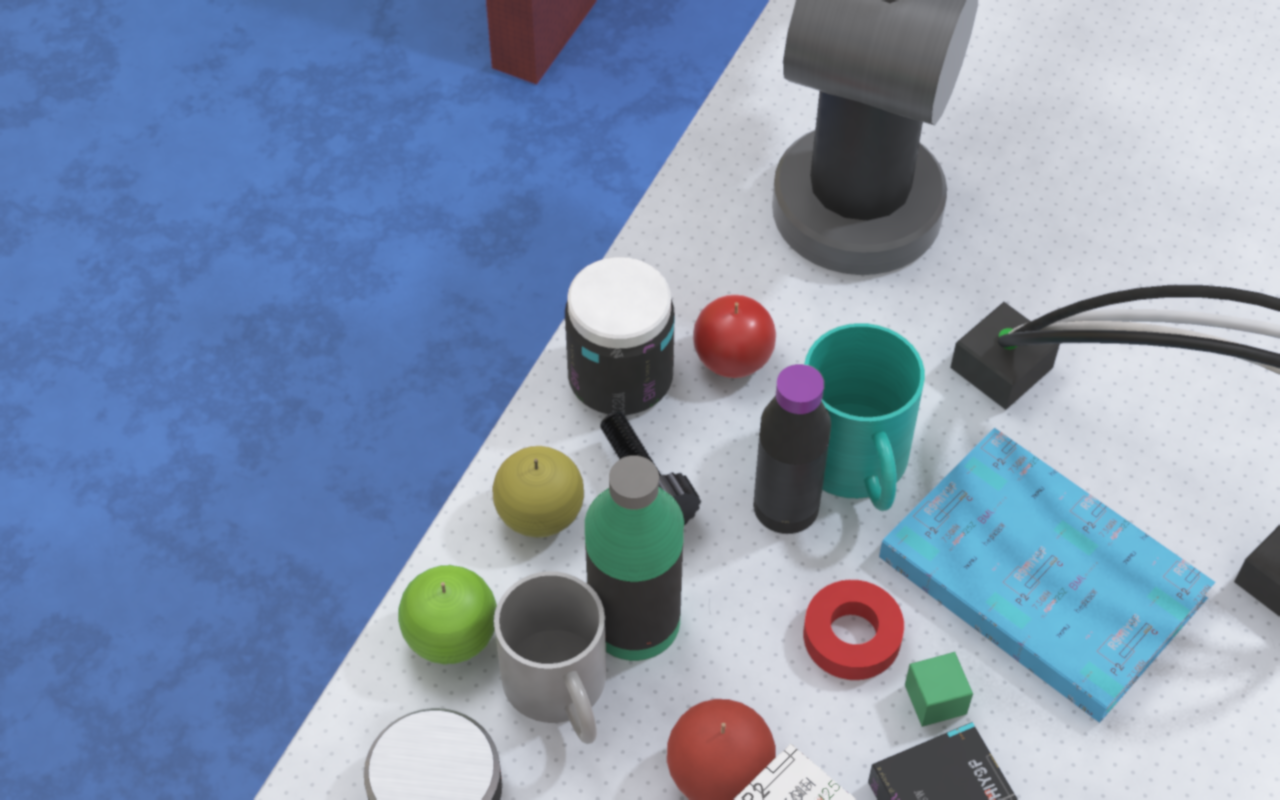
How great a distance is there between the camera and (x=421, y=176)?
96.29 inches

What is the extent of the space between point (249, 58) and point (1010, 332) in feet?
4.71

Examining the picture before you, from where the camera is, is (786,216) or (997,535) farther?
(786,216)

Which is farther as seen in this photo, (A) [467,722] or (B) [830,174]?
(B) [830,174]

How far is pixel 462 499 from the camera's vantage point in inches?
54.69

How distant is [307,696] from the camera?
2.04 meters

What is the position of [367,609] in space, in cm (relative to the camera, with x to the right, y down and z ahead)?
(-28.8, 22.1, 209.9)

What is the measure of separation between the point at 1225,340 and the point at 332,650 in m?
1.10

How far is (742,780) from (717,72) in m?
1.48

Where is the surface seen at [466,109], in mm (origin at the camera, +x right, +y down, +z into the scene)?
(-219, -367, 2510)

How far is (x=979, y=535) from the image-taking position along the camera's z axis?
134.6 centimetres

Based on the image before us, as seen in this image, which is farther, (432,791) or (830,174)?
(830,174)

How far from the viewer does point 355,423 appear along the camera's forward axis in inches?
87.99

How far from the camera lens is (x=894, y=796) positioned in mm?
1231

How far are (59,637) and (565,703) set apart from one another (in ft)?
3.23

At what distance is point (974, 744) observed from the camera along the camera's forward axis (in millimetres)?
1251

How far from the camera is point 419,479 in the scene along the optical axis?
2.19 meters
